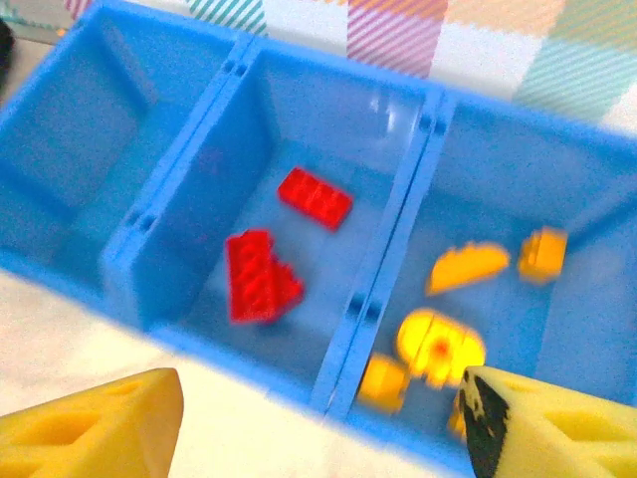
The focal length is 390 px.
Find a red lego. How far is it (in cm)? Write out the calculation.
Position in the image: (304, 191)
Edge pixels: (285, 180), (345, 215)
Size in the image = √((345 − 285)² + (215 − 180)²) = 69 px
Physical size ≈ 6.4 cm
Distance = focal length × physical size / size in the image = 390 × 6.4 / 69 = 36.2 cm
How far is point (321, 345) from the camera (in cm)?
32.0
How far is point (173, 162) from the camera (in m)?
0.27
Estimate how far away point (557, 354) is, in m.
0.28
